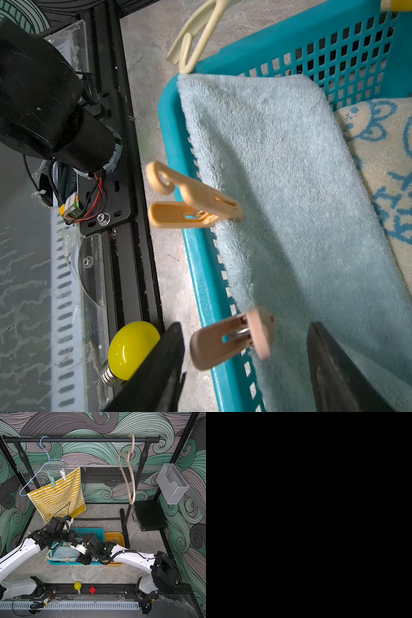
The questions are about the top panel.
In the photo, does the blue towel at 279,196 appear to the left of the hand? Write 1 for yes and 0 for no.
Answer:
0
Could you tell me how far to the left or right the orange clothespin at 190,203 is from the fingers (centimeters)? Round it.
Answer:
2cm left
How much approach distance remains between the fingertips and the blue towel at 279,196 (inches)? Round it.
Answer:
about 4in
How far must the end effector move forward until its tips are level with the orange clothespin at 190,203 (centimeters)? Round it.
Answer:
about 3cm
